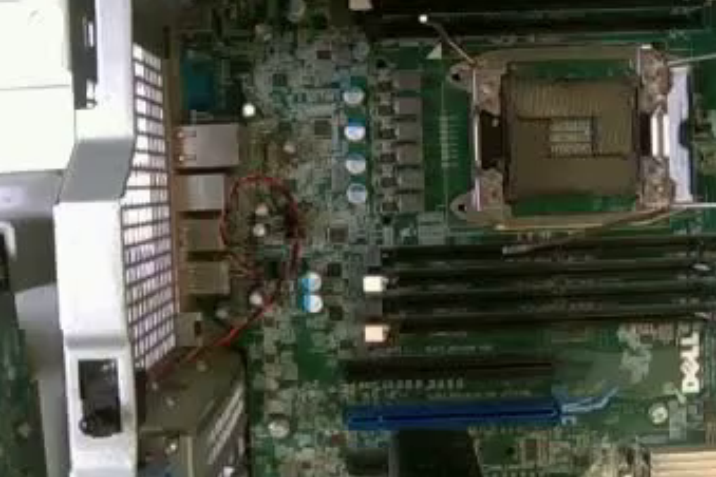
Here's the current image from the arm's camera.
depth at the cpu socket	354mm.
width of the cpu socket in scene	86mm.
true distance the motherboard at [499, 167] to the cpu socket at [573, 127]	36mm.
